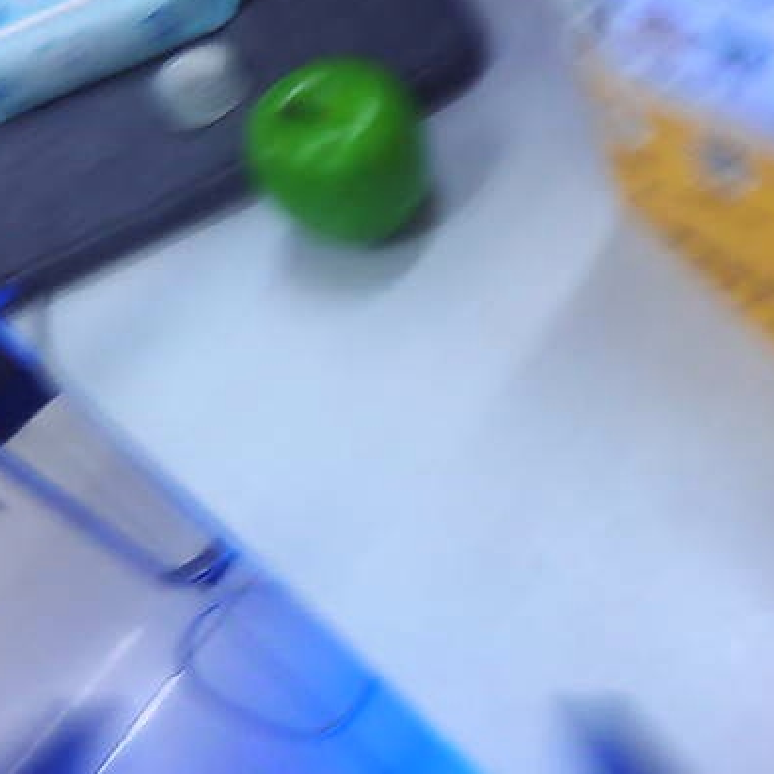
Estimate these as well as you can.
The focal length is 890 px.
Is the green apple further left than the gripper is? Yes.
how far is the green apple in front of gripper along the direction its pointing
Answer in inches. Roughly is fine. 12
